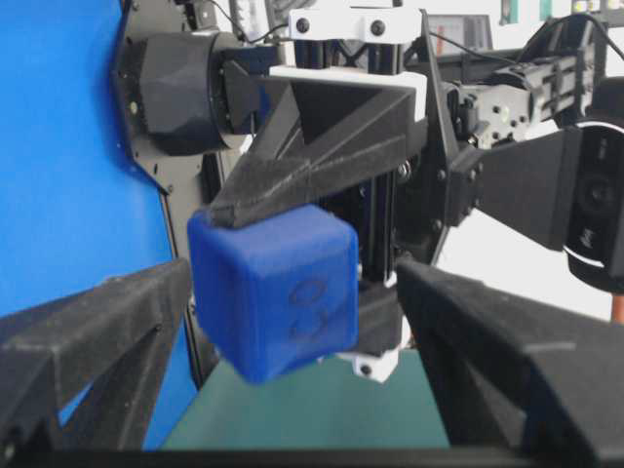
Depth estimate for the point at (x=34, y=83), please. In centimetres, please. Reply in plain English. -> From the lens, the point at (x=34, y=83) is about 48.5cm away.
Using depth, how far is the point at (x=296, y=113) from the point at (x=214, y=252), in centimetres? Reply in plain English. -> The actual distance between the point at (x=296, y=113) and the point at (x=214, y=252) is close to 7.5cm.
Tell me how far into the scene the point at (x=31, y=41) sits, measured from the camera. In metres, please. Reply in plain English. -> Seen from the camera, the point at (x=31, y=41) lies at a depth of 0.479m.
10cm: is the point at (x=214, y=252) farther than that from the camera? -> Yes.
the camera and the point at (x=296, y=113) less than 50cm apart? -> Yes.
